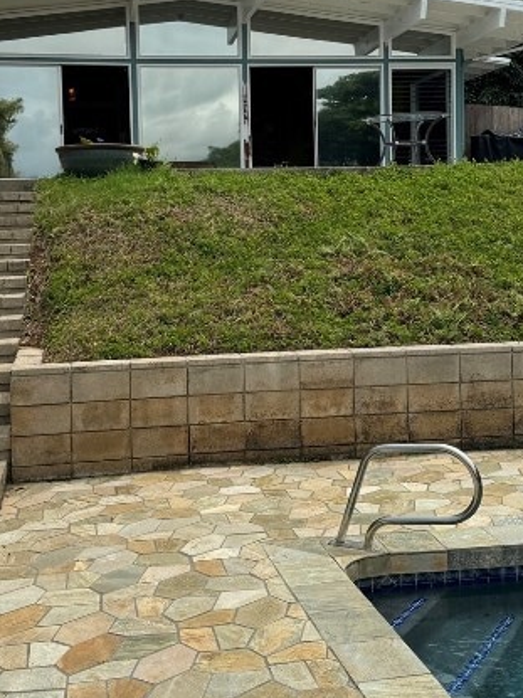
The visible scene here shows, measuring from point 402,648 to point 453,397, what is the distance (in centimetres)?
285

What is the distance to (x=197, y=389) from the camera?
215 inches

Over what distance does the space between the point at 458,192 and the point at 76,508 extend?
5.53m

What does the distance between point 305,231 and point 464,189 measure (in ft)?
7.14

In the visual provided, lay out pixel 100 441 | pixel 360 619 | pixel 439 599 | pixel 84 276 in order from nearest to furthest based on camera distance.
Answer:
1. pixel 360 619
2. pixel 439 599
3. pixel 100 441
4. pixel 84 276

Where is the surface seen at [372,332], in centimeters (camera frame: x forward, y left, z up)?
(609, -84, 14)

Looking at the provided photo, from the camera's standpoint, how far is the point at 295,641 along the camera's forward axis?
3236mm

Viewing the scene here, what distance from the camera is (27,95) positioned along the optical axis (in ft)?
40.0

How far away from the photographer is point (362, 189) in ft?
28.1

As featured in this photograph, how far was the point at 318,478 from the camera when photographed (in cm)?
532

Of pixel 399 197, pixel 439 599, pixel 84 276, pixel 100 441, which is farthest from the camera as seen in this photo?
pixel 399 197

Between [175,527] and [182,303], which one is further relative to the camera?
[182,303]

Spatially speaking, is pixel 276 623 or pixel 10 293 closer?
pixel 276 623

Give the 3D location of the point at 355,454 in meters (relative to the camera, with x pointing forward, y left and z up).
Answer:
(5.71, -0.65, -0.72)

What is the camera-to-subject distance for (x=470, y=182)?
8813mm

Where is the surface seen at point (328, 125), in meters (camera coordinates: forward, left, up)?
(13.34, -1.16, 3.85)

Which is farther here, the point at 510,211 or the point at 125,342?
the point at 510,211

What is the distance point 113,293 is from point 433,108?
9254 millimetres

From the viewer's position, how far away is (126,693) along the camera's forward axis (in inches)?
115

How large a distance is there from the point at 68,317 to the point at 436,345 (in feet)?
9.42

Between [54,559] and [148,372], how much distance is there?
1594 millimetres

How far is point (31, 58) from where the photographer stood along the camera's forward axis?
1205cm

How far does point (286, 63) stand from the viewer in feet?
42.5
